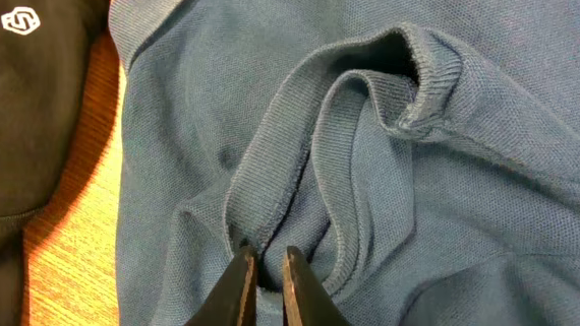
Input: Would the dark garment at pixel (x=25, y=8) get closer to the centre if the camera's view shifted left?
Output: yes
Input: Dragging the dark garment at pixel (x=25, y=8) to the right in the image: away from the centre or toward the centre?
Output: toward the centre
